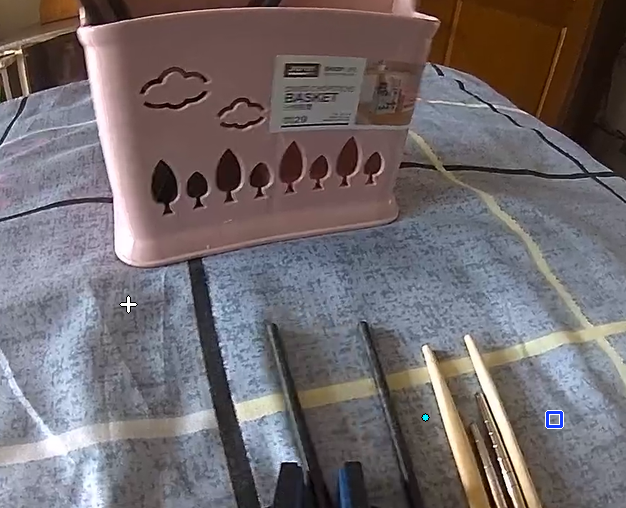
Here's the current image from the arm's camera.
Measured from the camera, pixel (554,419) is 13.8 cm away.
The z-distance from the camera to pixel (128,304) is 16.6 cm.
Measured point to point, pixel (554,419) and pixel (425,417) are 5.3 cm apart.
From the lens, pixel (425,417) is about 13.7 cm away.
